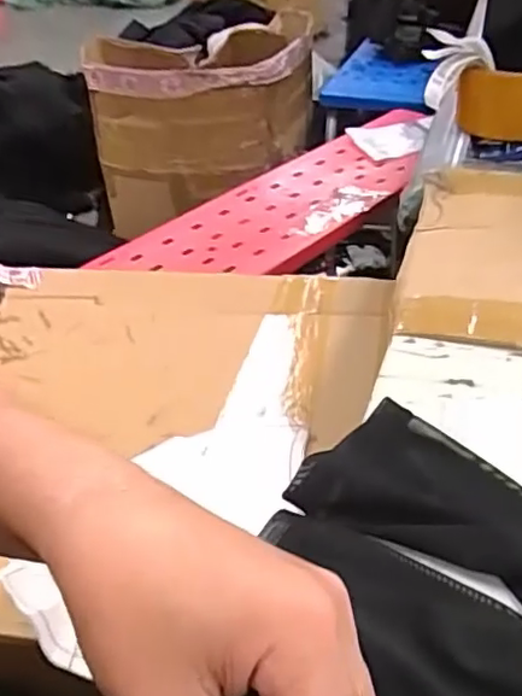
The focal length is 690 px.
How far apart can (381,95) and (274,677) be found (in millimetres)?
1646

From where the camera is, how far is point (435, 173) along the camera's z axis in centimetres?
59.9

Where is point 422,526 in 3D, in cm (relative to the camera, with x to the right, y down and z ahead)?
(7.6, 8.3, 30.6)

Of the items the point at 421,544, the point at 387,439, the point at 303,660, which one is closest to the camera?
the point at 303,660

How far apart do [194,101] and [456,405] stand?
1.410 meters

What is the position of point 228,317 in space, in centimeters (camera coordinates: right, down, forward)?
(-3.1, -2.8, 74.0)

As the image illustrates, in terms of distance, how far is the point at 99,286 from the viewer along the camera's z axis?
2.715ft

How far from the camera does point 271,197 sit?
128.2 cm

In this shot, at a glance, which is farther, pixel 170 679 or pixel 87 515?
pixel 87 515

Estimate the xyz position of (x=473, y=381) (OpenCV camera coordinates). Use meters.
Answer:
(0.128, 0.021, 0.400)

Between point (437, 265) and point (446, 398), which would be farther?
point (437, 265)

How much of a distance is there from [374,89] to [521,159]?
1164mm

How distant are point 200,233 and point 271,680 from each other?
3.459 ft

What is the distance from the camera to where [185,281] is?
0.804 m

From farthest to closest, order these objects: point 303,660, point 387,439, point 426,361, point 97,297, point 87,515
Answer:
point 97,297, point 426,361, point 387,439, point 87,515, point 303,660

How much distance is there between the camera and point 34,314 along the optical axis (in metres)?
0.832

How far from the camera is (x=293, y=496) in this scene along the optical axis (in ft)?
1.118

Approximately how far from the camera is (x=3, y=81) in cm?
243.4

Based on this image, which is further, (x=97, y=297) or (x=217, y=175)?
(x=217, y=175)

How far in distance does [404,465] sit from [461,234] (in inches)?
10.23

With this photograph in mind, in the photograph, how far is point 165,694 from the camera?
20.2 cm

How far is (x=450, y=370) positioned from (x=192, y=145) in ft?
4.613

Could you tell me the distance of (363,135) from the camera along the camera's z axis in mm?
1443
